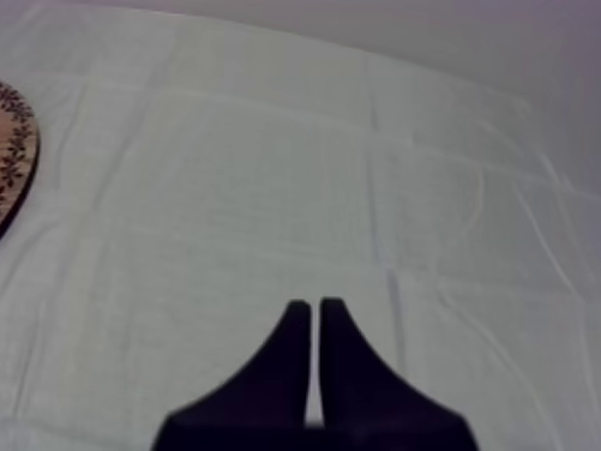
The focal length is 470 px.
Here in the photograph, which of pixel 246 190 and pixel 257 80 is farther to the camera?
pixel 257 80

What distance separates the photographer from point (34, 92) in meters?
0.42

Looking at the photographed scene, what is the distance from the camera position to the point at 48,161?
363 millimetres

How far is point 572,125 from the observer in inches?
24.35

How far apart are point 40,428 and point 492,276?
1.175ft

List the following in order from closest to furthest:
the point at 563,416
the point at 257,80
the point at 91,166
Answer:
the point at 563,416
the point at 91,166
the point at 257,80

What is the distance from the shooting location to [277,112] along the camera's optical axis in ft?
1.54

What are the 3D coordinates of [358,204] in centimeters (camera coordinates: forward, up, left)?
(40.1, 1.8, -5.0)

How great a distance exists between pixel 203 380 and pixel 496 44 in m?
0.58

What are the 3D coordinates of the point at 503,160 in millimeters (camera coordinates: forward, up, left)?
(500, 76, -233)

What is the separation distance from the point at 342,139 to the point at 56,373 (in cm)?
33.6

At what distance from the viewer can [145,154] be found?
391 mm

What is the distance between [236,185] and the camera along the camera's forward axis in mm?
387

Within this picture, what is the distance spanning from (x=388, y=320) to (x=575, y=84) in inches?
21.21

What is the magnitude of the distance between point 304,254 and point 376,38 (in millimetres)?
386

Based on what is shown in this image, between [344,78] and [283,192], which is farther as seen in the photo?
[344,78]

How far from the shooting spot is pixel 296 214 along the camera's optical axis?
378mm

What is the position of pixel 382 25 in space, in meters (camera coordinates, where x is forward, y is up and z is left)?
(0.584, 0.271, -0.107)

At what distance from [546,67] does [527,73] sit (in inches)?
1.29

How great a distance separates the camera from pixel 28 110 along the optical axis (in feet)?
1.27

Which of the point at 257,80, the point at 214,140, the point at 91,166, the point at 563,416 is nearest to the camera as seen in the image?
the point at 563,416

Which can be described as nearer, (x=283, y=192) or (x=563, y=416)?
(x=563, y=416)

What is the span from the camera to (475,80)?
0.62 metres
